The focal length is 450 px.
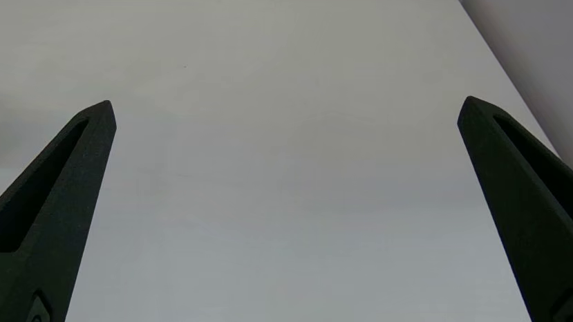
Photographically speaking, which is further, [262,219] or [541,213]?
[262,219]

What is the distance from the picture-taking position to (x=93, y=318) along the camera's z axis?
299 millimetres

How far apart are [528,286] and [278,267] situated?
0.26 meters

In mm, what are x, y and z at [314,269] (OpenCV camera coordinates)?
(20, 80, 341)

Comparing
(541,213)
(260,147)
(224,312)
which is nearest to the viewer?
(541,213)

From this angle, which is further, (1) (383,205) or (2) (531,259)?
(1) (383,205)

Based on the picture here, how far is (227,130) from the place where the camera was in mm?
443

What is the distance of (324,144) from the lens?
43.8cm

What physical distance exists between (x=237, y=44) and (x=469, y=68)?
0.928 feet

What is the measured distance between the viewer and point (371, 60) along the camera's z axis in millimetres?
551

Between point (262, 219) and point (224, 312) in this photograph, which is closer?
point (224, 312)

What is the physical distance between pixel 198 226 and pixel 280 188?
8.0cm

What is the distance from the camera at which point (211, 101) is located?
476 millimetres

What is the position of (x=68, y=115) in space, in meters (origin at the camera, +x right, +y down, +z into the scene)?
(-0.229, -0.047, 0.446)

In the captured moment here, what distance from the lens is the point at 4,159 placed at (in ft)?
1.30

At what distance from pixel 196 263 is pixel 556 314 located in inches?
10.94

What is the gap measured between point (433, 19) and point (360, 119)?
261mm

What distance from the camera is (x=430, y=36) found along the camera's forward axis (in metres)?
0.60

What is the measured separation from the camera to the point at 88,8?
612 mm

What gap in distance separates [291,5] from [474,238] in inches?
16.62

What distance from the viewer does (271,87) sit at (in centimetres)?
49.8

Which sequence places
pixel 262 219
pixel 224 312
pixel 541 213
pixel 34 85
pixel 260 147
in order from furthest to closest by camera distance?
pixel 34 85 → pixel 260 147 → pixel 262 219 → pixel 224 312 → pixel 541 213

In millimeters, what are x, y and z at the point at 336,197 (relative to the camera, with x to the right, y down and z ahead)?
(41, 30, 391)
